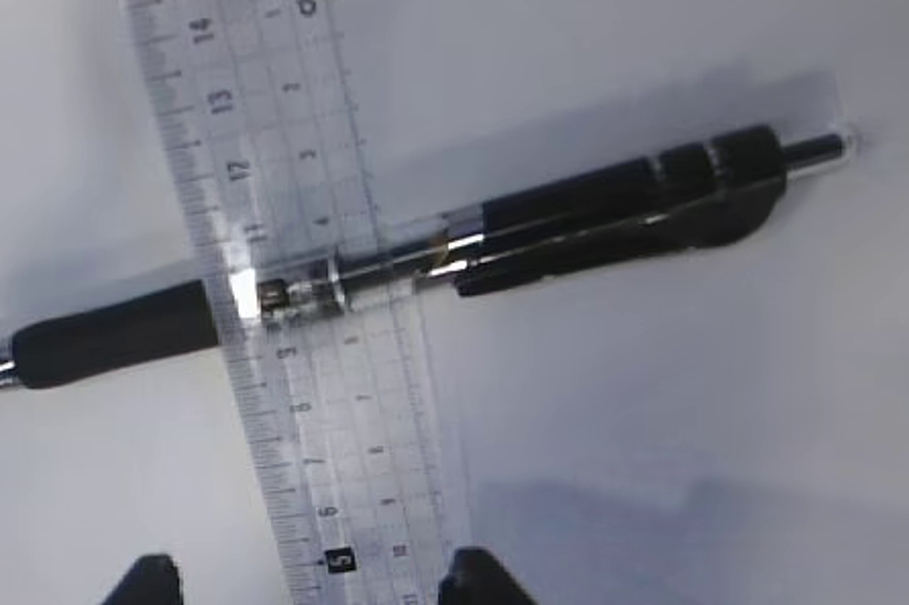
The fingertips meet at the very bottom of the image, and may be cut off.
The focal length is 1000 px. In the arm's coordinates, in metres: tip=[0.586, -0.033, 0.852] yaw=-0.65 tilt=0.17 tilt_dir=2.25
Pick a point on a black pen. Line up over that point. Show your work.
Black pen: pixel (373, 280)
Where the gripper would land: (348, 416)
Gap right in the picture ≈ 0.003 m
Gap up in the picture ≈ 0.024 m
Picture right, in the arm's axes = (cos(yaw), sin(yaw)) = (cos(-0.65), sin(-0.65)) = (0.796, -0.605)
Picture up, in the arm's axes = (-sin(yaw), cos(yaw)) = (0.605, 0.796)
Move = gap right × picture right + gap up × picture up = 0.003 × (0.796, -0.605) + 0.024 × (0.605, 0.796) = (0.017, 0.017) m
Goal = tip + move = (0.586, -0.033) + (0.017, 0.017) = (0.603, -0.016) m
Length of the move = √(0.017² + 0.017²) = 0.024 m
Lined up before the move (within 0.02 m)? 0.024 ≥ 0.02, so no
